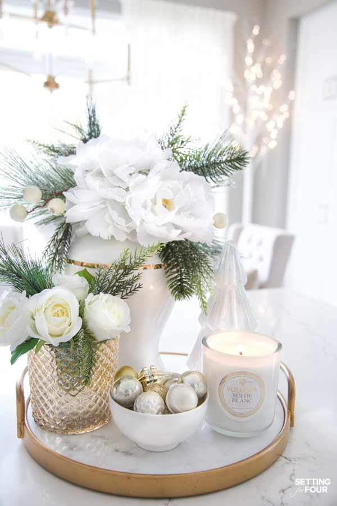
### need width of the gold faceted vase at (69, 389)
Give it in centimeters. Round it. Number only.
11

### Distance, the frosted glass candle jar at (240, 380) to the white ceramic vase at (139, 303) (centimeters)? Round it. Number only.
17

### Work out whether the glass christmas tree figurine at (225, 302) or the gold round tray at (153, 480) is the more distant one.
glass christmas tree figurine

### How far off is the gold faceted vase at (69, 389) from whoever took this picture (centimeters)? Round it. Number only.
71

### need width of the frosted glass candle jar at (240, 380)
Give it in centimeters. Round it. Number only.
8

### Between the white ceramic vase at (139, 303) and the white ceramic bowl at (157, 425), which is further from where the shot was taken?
white ceramic vase

